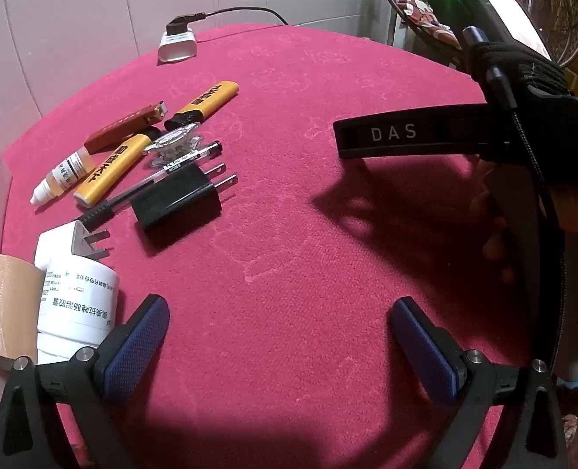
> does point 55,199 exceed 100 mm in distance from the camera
yep
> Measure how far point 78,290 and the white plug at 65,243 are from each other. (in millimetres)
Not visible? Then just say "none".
39
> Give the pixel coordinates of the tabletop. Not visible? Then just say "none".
326,247
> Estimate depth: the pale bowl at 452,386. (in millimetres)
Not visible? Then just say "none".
none
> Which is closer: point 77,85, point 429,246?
point 429,246
